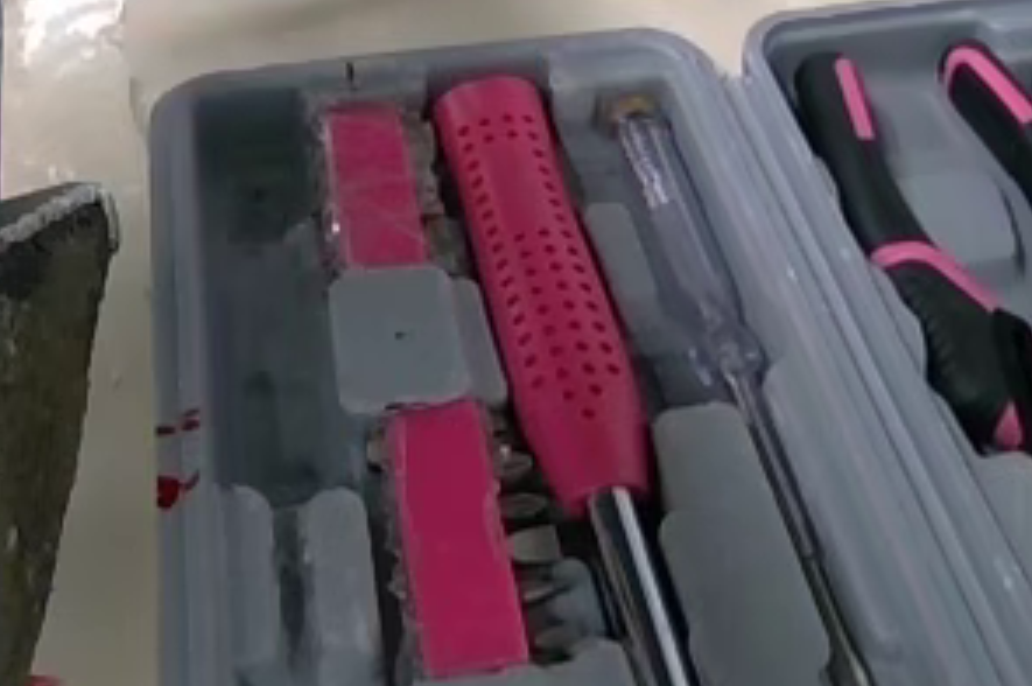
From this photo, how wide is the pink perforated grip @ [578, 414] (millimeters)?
Roughly 21 mm.
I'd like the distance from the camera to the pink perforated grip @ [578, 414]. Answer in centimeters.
It's 23.0 cm away.
